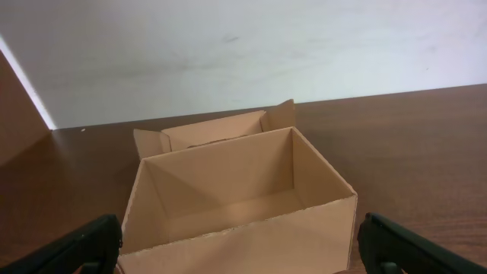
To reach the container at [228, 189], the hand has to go left.
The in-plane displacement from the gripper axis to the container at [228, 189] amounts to 2.2 centimeters to the left and 13.9 centimeters down.
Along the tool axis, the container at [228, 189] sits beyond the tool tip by 19.9 centimeters.
